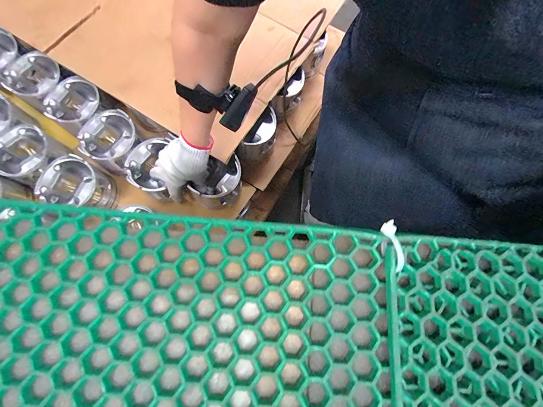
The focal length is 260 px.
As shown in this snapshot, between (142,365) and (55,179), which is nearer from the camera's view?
(142,365)

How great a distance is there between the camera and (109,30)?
606 millimetres

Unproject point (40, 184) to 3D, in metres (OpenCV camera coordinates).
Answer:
(-0.437, -0.036, 0.500)

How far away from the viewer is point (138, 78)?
55.0cm

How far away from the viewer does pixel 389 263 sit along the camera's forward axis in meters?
0.123

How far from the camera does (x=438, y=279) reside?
0.124 metres

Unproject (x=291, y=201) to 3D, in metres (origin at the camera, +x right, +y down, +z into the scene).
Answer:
(0.063, -0.006, 0.844)

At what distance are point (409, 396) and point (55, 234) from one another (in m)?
0.175

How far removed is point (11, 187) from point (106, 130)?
214mm

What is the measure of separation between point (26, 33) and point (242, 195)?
1.895 ft

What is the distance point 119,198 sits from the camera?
0.576 m

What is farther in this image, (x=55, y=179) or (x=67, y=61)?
(x=67, y=61)

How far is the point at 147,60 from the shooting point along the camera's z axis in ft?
1.863

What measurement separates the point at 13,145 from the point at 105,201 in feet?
0.677

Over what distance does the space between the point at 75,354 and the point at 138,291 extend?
0.034m

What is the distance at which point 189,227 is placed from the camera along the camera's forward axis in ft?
0.431

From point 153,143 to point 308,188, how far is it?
0.475m

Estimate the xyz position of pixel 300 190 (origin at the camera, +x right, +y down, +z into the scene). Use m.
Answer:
(0.092, -0.041, 0.848)

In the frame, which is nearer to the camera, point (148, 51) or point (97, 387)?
point (97, 387)

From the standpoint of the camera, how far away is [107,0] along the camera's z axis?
62.5 cm

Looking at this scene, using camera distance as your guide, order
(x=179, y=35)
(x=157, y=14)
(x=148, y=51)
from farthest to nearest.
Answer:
(x=157, y=14)
(x=148, y=51)
(x=179, y=35)

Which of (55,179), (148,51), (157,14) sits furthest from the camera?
(157,14)

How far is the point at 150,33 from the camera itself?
23.86 inches
